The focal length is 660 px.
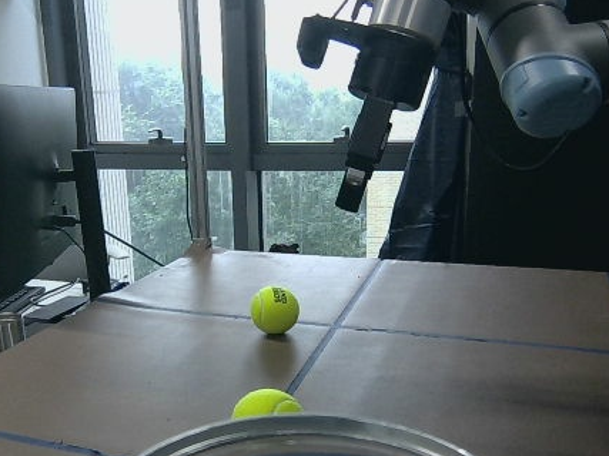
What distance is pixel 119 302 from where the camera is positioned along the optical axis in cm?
106.2

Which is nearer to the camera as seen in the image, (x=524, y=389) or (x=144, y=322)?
(x=524, y=389)

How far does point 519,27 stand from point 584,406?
388 mm

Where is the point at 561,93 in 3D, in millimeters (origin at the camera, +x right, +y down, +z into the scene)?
(233, -122, 630)

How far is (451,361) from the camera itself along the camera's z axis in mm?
820

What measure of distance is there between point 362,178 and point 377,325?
0.38 meters

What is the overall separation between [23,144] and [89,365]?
0.43m

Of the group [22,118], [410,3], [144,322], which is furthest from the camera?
[22,118]

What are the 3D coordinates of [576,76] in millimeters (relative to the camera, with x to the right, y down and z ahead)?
(245, -136, 626)

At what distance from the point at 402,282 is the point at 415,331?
24.2 cm

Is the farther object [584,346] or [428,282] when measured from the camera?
[428,282]

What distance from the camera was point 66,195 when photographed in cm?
126.3

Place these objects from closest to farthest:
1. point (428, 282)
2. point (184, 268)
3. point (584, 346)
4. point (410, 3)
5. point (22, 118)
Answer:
point (410, 3)
point (584, 346)
point (22, 118)
point (428, 282)
point (184, 268)

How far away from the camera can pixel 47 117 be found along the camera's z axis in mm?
1172

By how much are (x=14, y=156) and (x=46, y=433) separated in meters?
0.52

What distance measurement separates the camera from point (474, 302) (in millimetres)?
1048

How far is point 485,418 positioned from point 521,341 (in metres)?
0.24

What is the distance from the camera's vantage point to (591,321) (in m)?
0.96

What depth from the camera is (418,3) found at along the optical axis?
2.016ft

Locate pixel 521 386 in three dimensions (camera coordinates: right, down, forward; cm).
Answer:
(24.1, 17.7, 74.7)

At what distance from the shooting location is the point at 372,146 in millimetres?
606

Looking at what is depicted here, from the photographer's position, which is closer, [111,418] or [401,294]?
[111,418]

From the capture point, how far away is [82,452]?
60.4 cm
